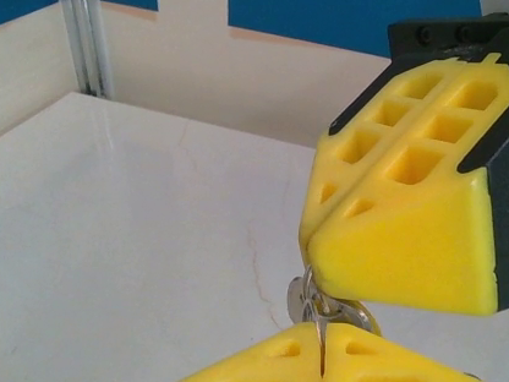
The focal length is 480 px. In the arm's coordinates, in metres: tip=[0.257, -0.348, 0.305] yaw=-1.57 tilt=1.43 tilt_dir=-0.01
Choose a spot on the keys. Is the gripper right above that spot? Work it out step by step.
Keys: at (321, 337)
Going straight down, the gripper lands: below the image
Gap right in the image ≈ -0.001 m
Gap up in the image ≈ -0.004 m
Image right, in the arm's axes = (cos(yaw), sin(yaw)) = (cos(-1.57), sin(-1.57)) = (0.001, -1.000)
Image up, in the arm's axes = (-sin(yaw), cos(yaw)) = (1.000, 0.001)
Move = gap right × image right + gap up × image up = -0.001 × (0.001, -1.000) + (-0.004) × (1.000, 0.001) = (-0.004, 0.001) m
New position = tip + move = (0.257, -0.348) + (-0.004, 0.001) = (0.253, -0.347) m
Distance to move = √((-0.004)² + 0.001²) = 0.004 m
Lined up (within 0.02 m)? 0.004 < 0.02, so yes
